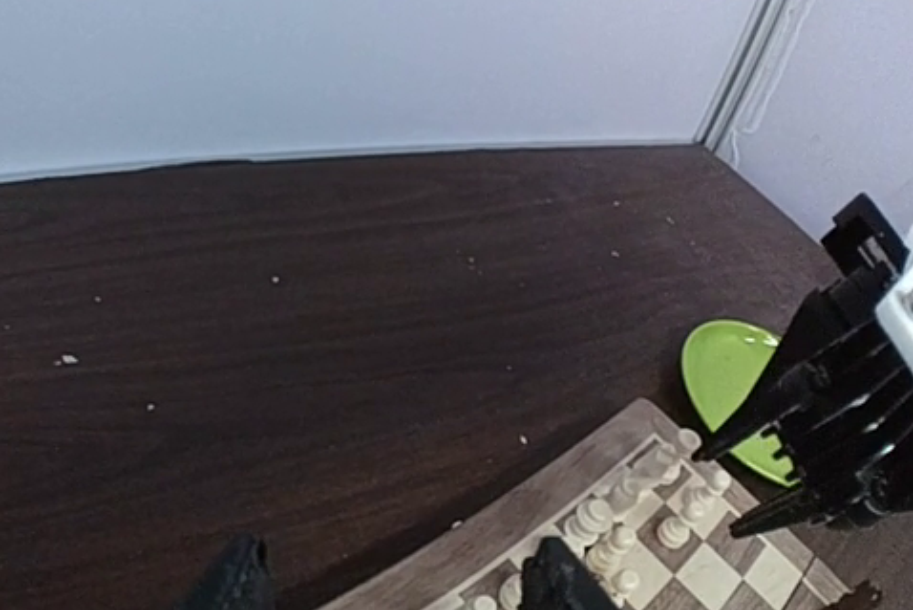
What is the remaining forward travel for the fingers to reach the green plate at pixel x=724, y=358, in metres?
0.285 m

side-to-side offset of the board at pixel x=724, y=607 from fingertips
Use metres.
right: 0.157 m

Teleop check — nudging the hand 0.2 m forward, would it still be short of the board?
no

Is the green plate leftward or rightward of the gripper?
right

Teleop check: in the wrist view, should I jog up or down to line up with the board, and how far, in metres?
down: 0.175 m

